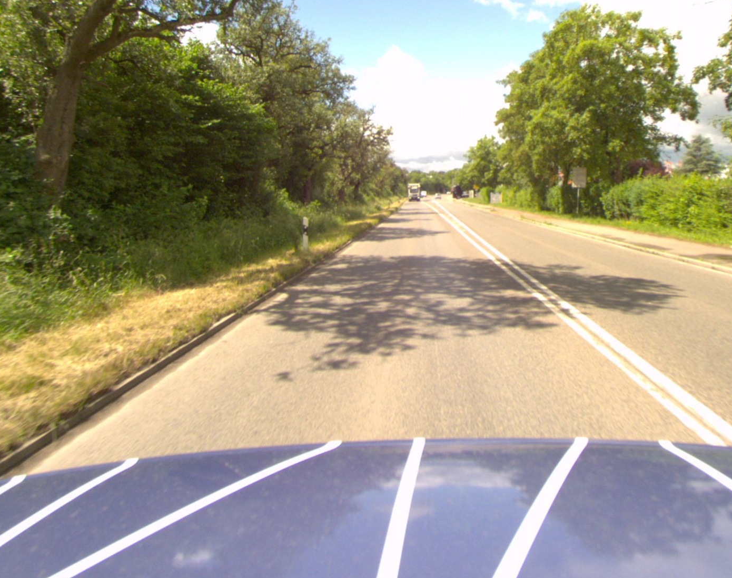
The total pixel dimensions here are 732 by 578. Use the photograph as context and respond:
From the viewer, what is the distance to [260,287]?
8.55 m

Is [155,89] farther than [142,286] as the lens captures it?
Yes

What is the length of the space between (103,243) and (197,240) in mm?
2072

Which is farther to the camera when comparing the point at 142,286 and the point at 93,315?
the point at 142,286

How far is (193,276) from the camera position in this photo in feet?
34.1

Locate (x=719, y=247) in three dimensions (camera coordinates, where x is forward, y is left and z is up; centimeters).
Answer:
(1275, -1019, 113)

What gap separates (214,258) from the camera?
11287 millimetres

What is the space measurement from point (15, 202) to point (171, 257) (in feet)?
9.25

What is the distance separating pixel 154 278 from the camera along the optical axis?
30.2 feet

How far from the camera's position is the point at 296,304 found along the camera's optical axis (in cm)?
803

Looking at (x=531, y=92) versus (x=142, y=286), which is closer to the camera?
(x=142, y=286)

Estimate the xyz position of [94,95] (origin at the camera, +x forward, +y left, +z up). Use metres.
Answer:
(11.04, 6.12, 4.43)

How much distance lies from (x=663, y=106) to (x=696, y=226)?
45.9ft

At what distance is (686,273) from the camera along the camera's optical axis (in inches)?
370

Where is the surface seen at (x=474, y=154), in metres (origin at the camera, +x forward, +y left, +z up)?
(65.32, -15.68, 19.18)

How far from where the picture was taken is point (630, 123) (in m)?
22.2

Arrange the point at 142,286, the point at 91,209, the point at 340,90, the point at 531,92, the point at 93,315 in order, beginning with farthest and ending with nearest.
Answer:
the point at 531,92, the point at 340,90, the point at 91,209, the point at 142,286, the point at 93,315

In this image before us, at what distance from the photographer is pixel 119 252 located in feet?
34.1

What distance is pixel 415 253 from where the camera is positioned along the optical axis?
1362 centimetres

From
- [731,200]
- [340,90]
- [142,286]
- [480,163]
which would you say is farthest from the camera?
[480,163]

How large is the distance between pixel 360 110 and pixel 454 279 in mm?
31957

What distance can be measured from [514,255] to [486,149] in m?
56.4

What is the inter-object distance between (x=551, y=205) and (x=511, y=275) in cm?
2911
